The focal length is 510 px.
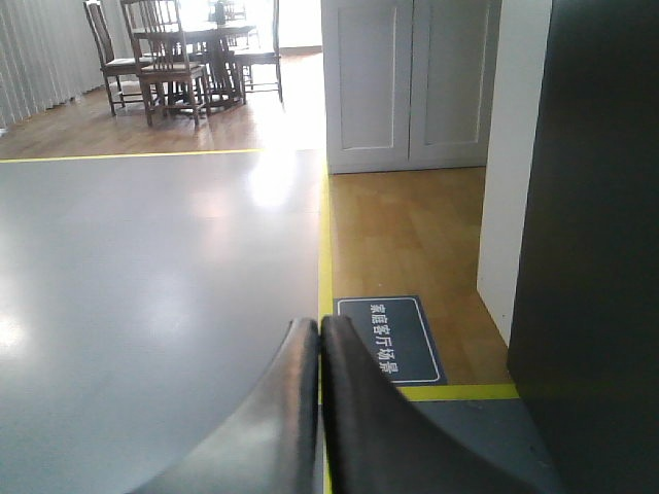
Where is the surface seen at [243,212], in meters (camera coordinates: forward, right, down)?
(2.505, -0.372, -0.056)

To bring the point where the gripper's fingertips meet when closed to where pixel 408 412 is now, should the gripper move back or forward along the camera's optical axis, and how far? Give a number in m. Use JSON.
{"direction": "back", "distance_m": 0.042}

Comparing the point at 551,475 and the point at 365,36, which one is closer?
the point at 551,475

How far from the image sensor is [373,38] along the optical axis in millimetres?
2617

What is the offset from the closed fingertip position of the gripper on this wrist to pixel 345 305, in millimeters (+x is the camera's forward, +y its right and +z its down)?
(1602, 90, 246)

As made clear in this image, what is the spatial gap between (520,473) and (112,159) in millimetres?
3197

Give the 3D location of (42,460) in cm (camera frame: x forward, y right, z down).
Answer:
(123.5, -66.8, 57.4)

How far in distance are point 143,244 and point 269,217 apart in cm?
57.8

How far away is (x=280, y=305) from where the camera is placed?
1.750 m

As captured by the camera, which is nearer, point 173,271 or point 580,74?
point 580,74

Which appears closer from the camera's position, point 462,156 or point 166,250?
point 166,250

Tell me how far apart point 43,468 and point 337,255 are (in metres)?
1.191

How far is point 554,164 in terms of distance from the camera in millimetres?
1022

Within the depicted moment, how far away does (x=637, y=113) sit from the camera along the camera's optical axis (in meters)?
0.743

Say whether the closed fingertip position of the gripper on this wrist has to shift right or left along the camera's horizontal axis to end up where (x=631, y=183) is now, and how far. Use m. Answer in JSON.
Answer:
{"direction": "right", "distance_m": 0.467}

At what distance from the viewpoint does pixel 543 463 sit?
1118mm

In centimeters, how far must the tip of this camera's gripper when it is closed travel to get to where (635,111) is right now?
80.4

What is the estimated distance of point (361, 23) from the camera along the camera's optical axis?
2.583 meters

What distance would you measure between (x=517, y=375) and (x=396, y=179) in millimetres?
1601

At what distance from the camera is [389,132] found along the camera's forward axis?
282.5cm

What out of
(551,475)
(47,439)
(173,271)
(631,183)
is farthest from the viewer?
(173,271)

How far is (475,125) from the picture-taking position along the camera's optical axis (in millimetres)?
2812

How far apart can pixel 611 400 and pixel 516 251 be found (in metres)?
0.563

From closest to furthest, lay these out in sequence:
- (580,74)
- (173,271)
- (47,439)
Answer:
1. (580,74)
2. (47,439)
3. (173,271)

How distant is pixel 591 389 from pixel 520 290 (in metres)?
0.351

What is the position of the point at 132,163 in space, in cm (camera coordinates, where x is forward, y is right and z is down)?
(339.8, -124.3, -40.5)

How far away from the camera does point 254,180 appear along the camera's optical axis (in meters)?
2.904
